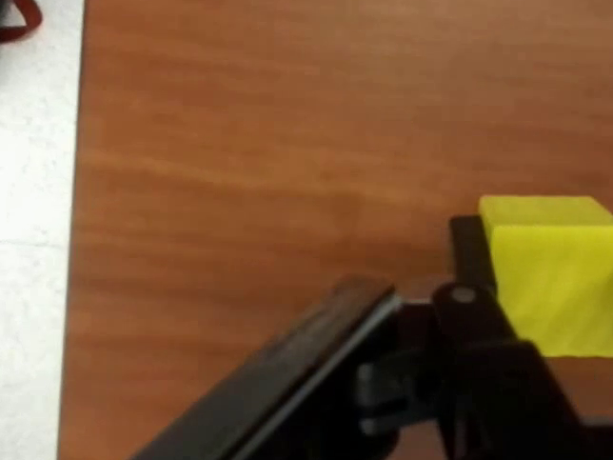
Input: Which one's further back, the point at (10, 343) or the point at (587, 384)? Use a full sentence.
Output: Ranking the point at (10, 343) and the point at (587, 384) by depth, the farther comes out as the point at (10, 343).
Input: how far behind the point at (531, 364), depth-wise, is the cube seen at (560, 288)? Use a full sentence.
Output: Measured from the camera, the cube seen at (560, 288) sits behind the point at (531, 364) by 0.051 m.
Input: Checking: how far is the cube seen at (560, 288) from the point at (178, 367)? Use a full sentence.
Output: Measured in 3D, the distance from the cube seen at (560, 288) to the point at (178, 367) is 0.126 m.
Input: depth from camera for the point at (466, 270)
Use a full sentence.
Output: From the lens, the point at (466, 270) is about 0.137 m away.
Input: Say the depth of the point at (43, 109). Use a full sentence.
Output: The z-distance from the camera to the point at (43, 109) is 1.031 m.
